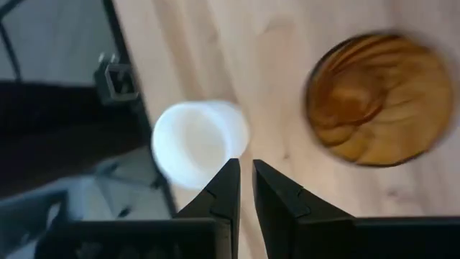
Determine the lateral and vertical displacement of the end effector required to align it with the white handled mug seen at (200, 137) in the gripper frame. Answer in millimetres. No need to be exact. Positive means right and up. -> [-47, -57]
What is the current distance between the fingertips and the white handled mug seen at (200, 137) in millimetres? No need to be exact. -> 190
